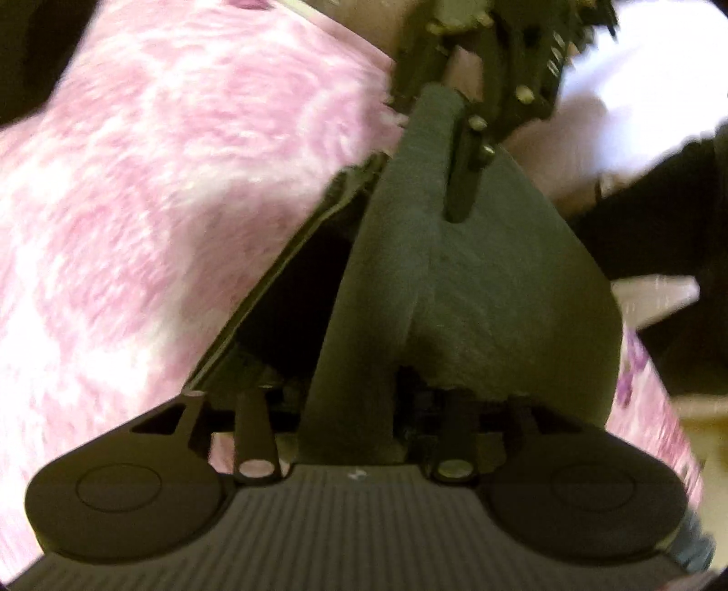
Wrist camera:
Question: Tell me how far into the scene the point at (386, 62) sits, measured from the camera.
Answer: around 279 mm

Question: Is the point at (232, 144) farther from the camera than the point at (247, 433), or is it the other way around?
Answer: the point at (232, 144)

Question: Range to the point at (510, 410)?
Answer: around 84 mm

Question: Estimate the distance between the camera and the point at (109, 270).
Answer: around 175 mm

